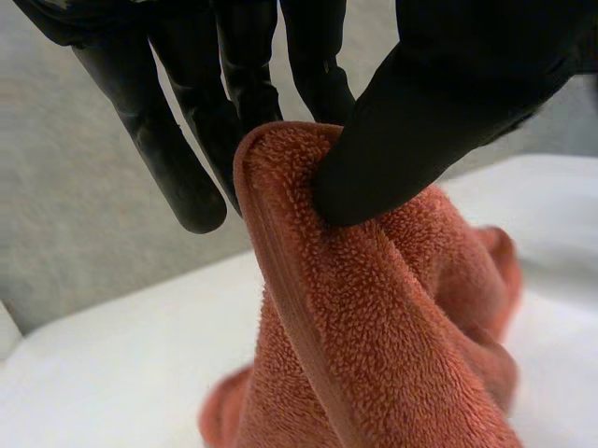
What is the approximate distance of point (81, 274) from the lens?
71.7cm

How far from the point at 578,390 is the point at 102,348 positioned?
0.606 meters

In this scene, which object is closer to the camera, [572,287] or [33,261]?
[572,287]

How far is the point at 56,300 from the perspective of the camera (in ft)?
2.346

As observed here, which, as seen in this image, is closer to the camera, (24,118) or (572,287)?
(572,287)

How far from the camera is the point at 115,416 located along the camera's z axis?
0.413 m

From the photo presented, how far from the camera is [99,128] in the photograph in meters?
0.663

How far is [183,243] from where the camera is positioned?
29.83 inches

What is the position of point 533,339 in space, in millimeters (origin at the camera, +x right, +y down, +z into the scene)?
(229, 110, 355)

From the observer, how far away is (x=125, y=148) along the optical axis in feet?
2.241

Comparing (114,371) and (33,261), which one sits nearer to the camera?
(114,371)

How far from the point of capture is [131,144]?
684 mm

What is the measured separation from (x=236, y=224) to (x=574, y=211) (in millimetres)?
598

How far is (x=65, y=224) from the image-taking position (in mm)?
687

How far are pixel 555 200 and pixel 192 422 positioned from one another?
64.8cm

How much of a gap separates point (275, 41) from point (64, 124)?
41.7cm

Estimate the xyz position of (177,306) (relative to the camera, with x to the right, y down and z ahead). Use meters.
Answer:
(-0.216, 0.140, 0.645)

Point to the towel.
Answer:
[374, 327]
